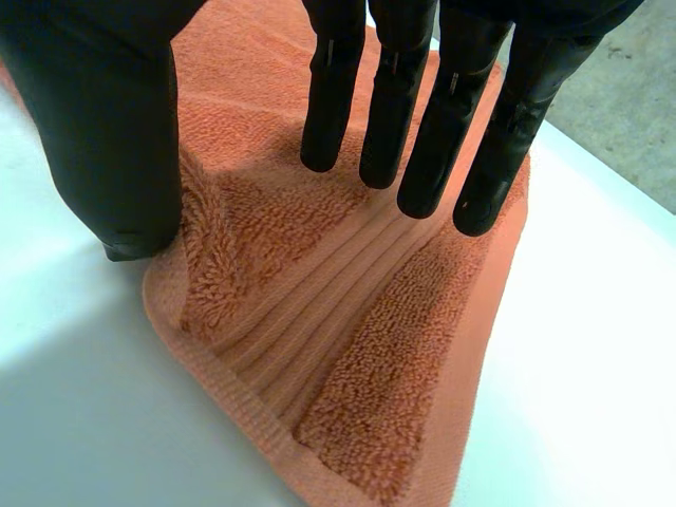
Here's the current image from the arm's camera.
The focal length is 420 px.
Pixel (657, 432) sits 178 millimetres from the camera.
The depth of pixel (566, 150) is 497 millimetres.
Measured from the camera, pixel (566, 264) is 252 millimetres away.
